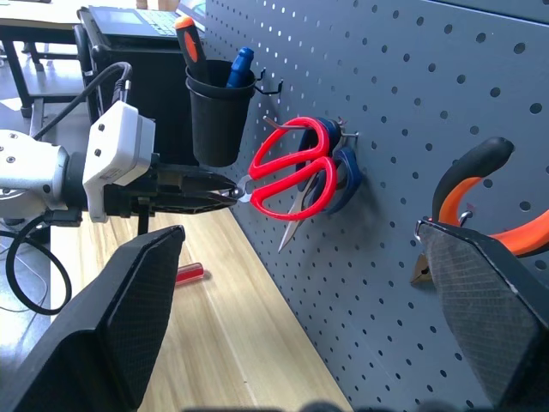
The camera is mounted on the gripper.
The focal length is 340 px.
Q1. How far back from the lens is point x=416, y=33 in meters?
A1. 0.227

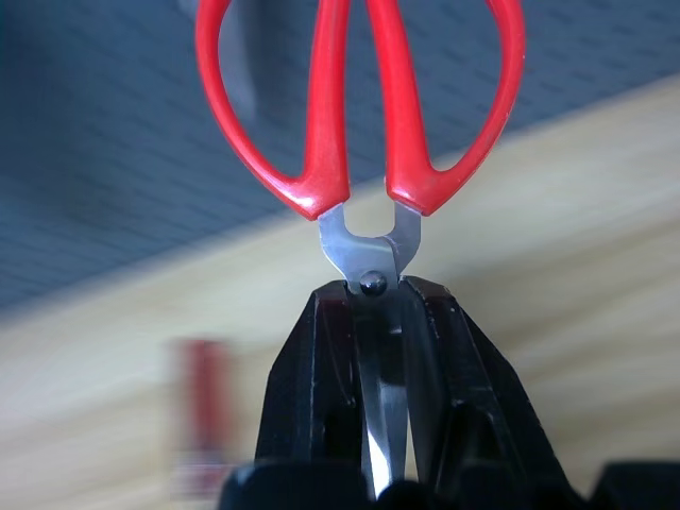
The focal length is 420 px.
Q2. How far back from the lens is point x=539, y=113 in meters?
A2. 0.309

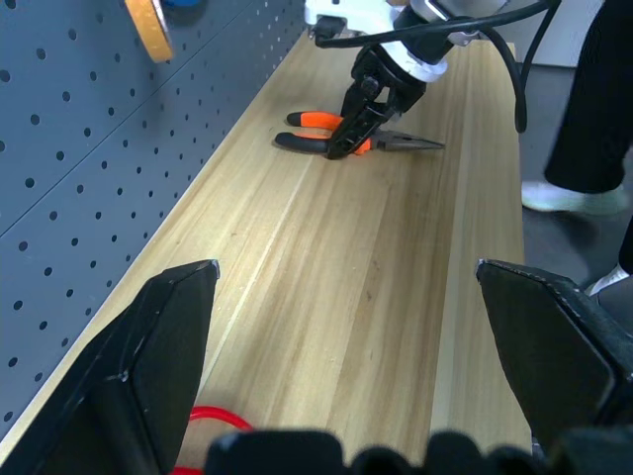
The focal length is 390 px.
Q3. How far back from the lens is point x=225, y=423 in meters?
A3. 0.232

